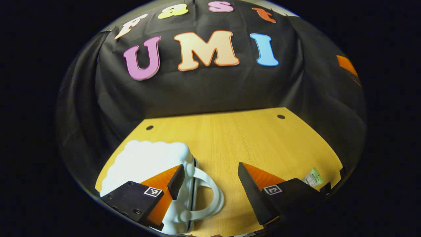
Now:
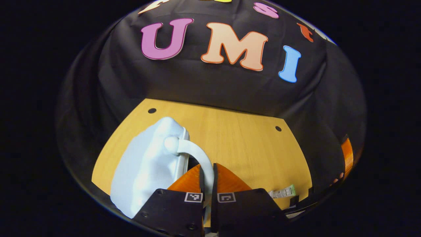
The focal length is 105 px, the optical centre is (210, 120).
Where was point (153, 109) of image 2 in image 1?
[150, 126]
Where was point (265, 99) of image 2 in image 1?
[256, 91]
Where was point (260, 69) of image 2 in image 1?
[237, 62]
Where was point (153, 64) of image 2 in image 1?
[141, 84]
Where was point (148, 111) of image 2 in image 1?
[146, 128]
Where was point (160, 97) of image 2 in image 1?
[156, 115]
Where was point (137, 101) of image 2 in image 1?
[137, 122]
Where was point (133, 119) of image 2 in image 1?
[133, 137]
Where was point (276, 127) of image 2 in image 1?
[278, 116]
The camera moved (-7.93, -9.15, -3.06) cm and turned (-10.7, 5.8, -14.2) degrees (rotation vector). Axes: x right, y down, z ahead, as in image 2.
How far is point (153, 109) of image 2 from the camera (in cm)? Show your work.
Same point in image 1: (150, 126)
Lens distortion: too large to triangulate
Estimated depth ≈ 58.9 cm
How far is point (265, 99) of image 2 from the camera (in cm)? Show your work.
Same point in image 1: (256, 91)
Lens distortion: too large to triangulate
Estimated depth ≈ 61.0 cm
